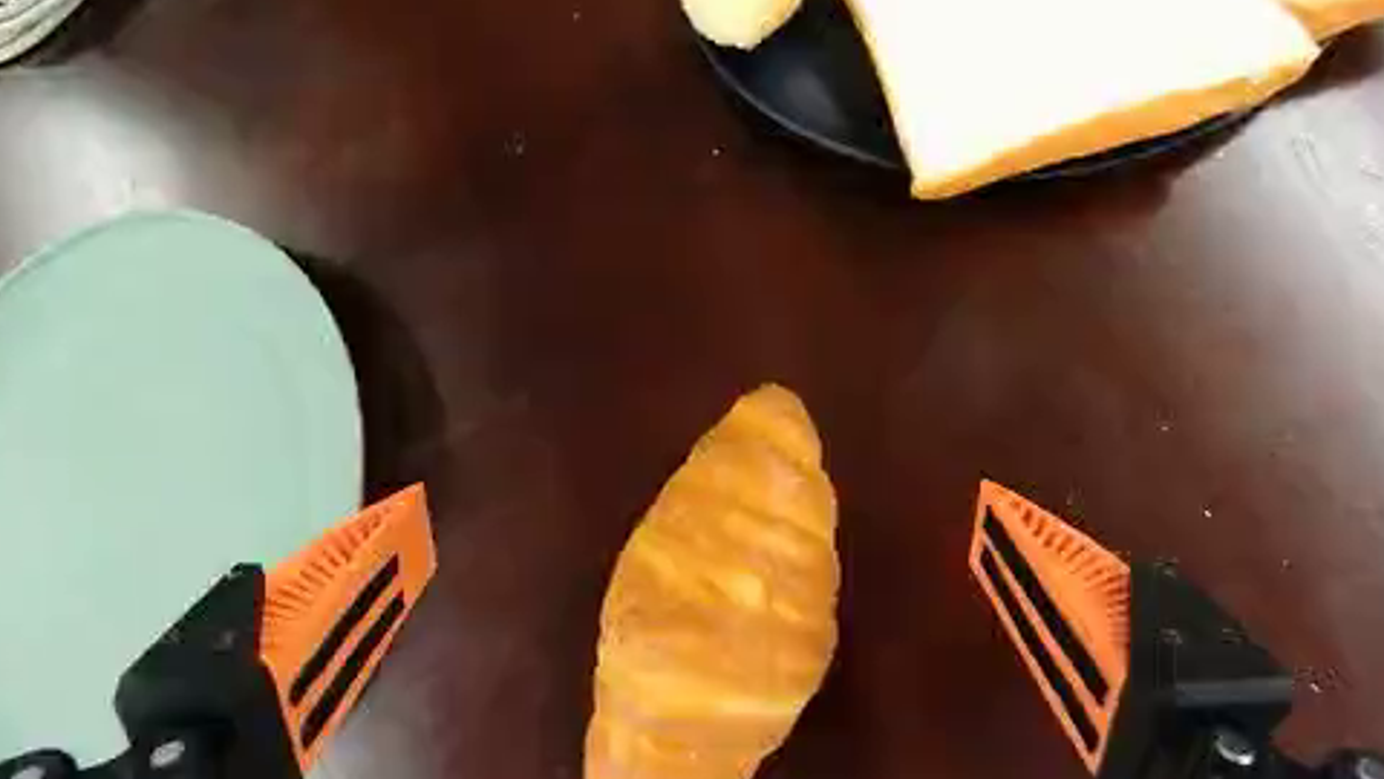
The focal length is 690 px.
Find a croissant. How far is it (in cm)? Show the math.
Position in the image: (716, 624)
Endpoints: (601, 616), (835, 644)
Apparent span = √((835 - 601)² + (644 - 616)²) = 236 px
Real span ≈ 6.7 cm
Depth = focal length × real span / apparent span = 690 × 6.7 / 236 = 19.6 cm
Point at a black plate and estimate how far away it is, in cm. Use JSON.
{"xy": [805, 76], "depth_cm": 26.0}
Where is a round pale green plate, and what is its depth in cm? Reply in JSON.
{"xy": [134, 422], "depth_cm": 28.9}
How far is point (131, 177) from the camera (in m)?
0.336
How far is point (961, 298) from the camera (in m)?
0.237
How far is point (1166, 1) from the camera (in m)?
0.201
